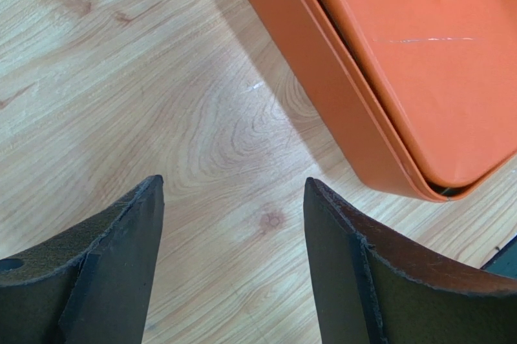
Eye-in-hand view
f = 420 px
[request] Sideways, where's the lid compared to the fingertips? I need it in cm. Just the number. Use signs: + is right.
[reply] 11.9
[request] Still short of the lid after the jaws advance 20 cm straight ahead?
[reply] nope
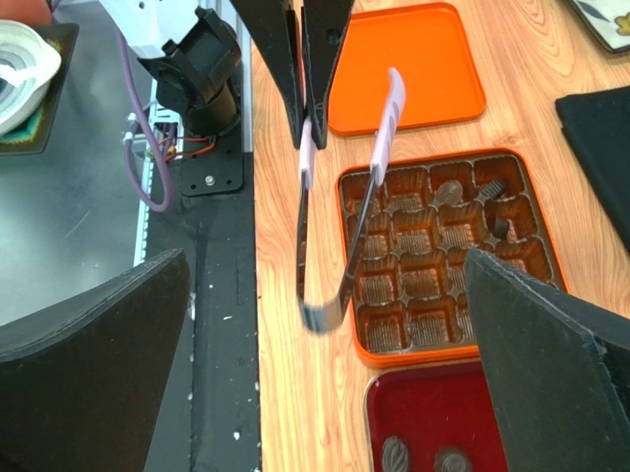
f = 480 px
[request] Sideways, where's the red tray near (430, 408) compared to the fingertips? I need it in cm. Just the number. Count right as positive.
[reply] 9.0
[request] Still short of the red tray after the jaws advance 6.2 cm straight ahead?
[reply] nope
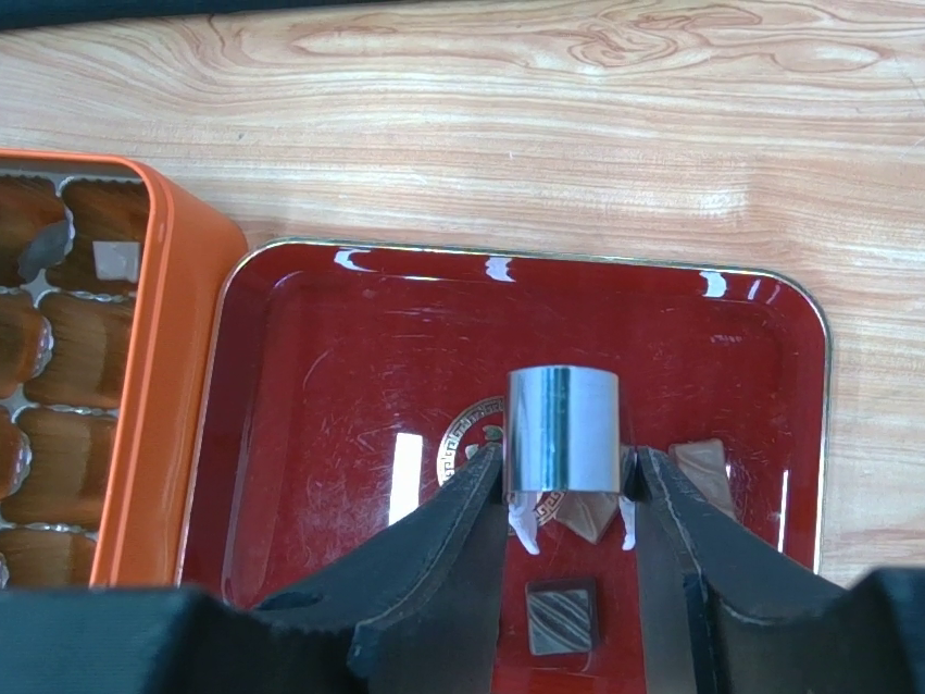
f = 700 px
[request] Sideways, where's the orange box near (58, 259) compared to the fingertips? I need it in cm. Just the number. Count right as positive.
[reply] -19.5
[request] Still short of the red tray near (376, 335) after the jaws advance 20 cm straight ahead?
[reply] nope
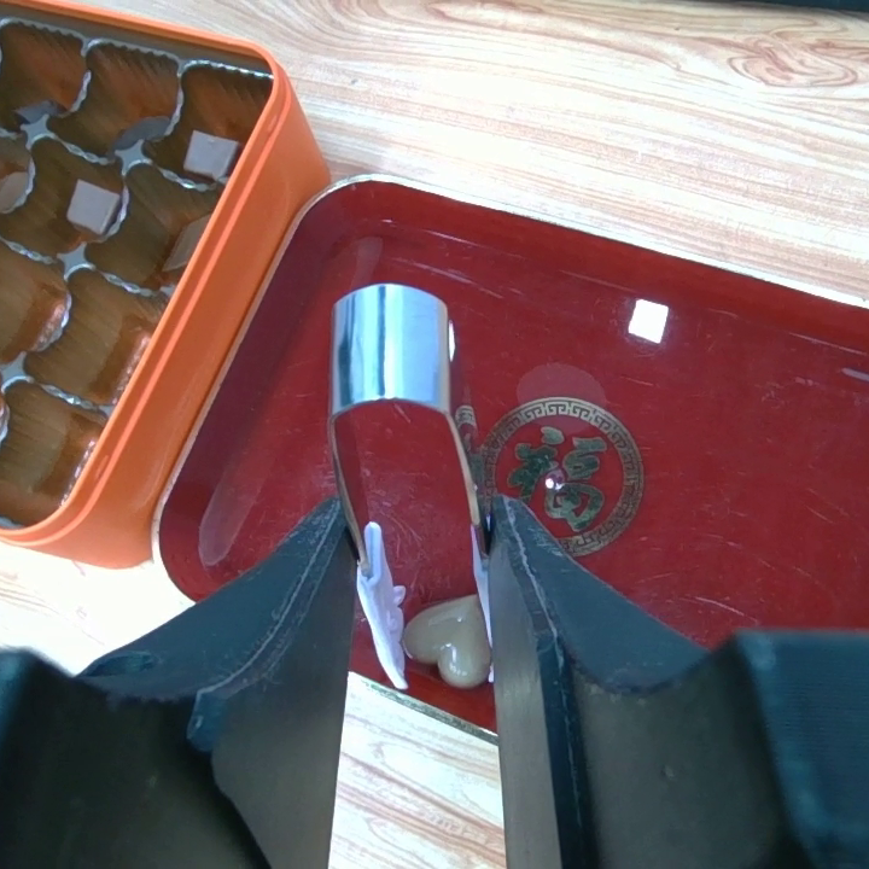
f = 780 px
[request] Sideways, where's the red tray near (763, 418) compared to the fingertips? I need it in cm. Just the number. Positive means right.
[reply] 11.4
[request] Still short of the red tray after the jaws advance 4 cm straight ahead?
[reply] yep
